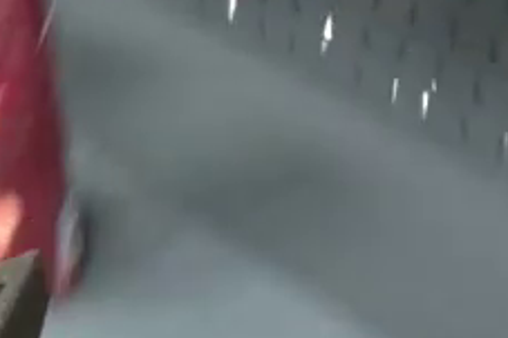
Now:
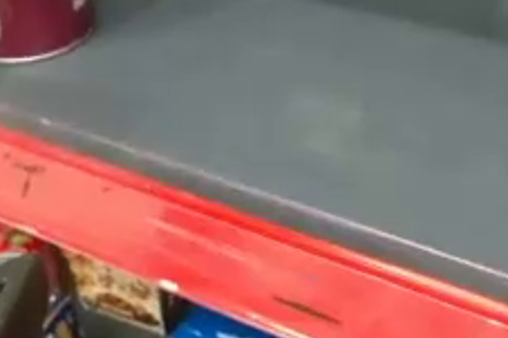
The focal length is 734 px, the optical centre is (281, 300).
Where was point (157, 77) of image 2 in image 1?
out of view
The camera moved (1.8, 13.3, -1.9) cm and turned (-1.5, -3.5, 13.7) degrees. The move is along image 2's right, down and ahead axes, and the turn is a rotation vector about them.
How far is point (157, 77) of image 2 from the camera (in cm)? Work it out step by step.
Match in image 1: out of view, so can't triangulate
Estimated depth ≈ 32.1 cm
